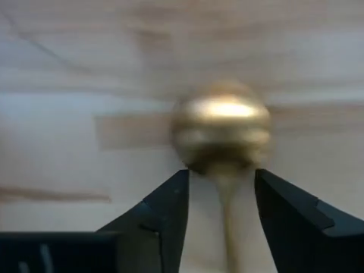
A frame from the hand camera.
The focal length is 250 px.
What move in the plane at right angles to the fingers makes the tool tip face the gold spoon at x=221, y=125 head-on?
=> left: 0.2 cm, up: 2.8 cm
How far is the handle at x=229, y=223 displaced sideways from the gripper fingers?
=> right: 0.3 cm
